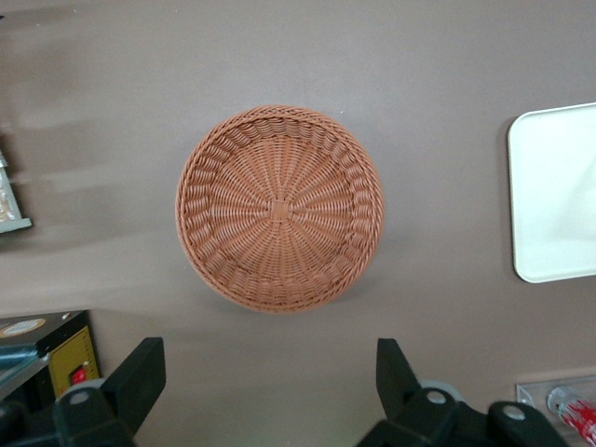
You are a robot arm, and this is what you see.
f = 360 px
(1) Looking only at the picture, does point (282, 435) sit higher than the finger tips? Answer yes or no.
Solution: no
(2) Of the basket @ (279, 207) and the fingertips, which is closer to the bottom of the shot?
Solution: the fingertips
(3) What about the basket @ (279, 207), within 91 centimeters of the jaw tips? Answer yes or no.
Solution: yes
